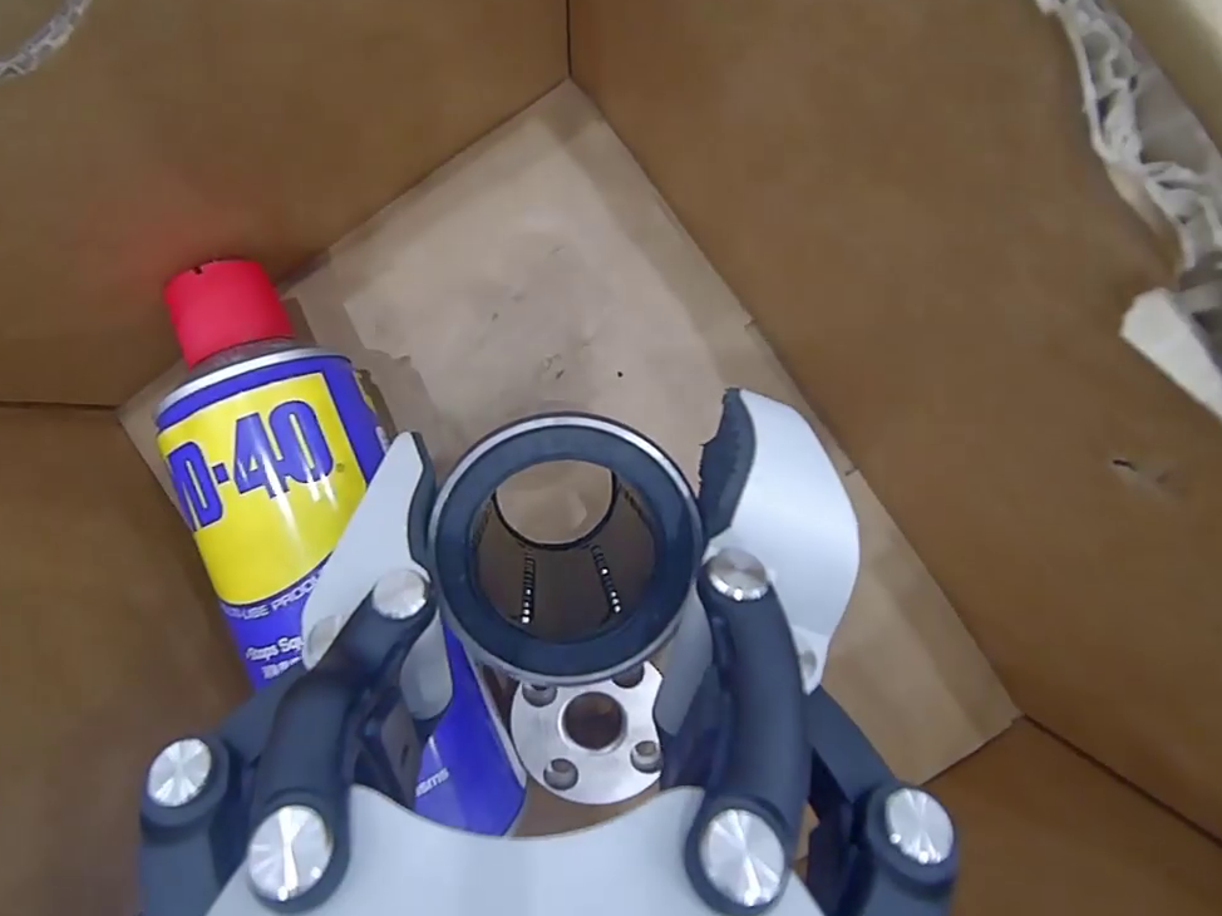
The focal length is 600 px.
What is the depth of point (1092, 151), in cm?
7.2
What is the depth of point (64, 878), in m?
0.12
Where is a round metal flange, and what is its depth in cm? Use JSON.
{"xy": [589, 742], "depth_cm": 20.4}
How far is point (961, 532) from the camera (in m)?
0.17
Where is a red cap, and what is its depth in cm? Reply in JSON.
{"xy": [220, 305], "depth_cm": 18.2}
